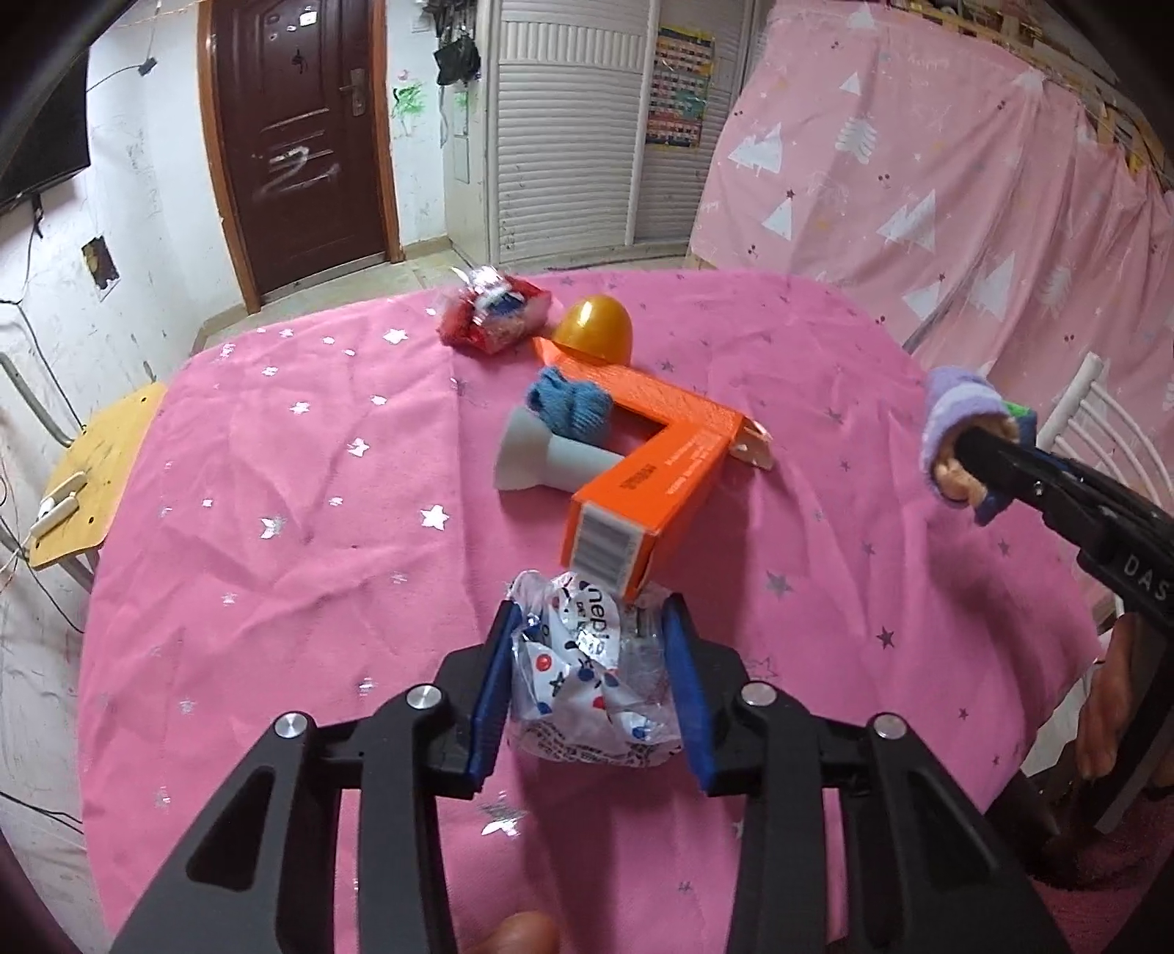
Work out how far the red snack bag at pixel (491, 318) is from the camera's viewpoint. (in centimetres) approx. 22.0 centimetres
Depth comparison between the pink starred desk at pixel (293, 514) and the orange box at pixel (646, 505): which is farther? the pink starred desk
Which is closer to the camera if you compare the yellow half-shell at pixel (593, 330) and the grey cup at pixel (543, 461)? the grey cup
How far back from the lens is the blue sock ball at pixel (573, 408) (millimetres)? approx. 176 millimetres
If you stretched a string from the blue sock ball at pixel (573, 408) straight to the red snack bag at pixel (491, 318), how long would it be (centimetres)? approx. 8.6 centimetres
